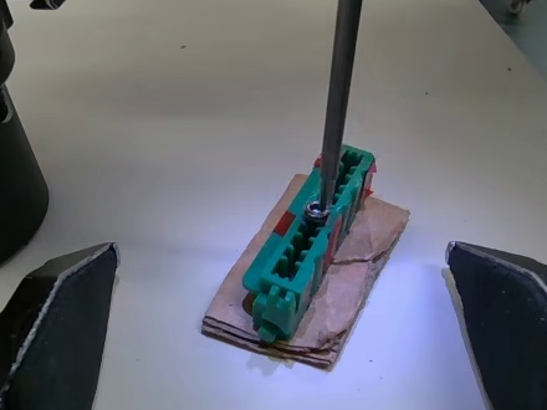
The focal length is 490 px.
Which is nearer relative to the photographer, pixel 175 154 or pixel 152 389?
pixel 152 389

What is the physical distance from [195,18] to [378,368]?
15.8 centimetres

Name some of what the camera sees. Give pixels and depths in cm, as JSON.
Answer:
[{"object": "small green block", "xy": [307, 244], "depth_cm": 9.7}]

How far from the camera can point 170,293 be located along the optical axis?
0.330 ft

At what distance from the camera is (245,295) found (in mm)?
100

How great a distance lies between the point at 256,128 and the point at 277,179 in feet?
0.073

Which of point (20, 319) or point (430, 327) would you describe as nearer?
point (20, 319)

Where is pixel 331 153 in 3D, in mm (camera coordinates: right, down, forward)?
(10, -9, 84)

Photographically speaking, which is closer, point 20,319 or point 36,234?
point 20,319

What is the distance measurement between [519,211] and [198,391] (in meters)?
0.083

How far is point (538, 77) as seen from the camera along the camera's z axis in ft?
0.531

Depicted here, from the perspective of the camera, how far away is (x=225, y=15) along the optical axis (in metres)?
0.197

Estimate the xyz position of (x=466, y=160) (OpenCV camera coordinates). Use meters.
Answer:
(0.050, -0.011, 0.131)

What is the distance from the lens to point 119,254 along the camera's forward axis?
0.106m

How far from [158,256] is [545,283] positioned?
7.4cm

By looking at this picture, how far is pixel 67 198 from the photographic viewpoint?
4.72 inches

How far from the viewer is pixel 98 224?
11.3 cm

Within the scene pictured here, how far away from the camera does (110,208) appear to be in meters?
0.117
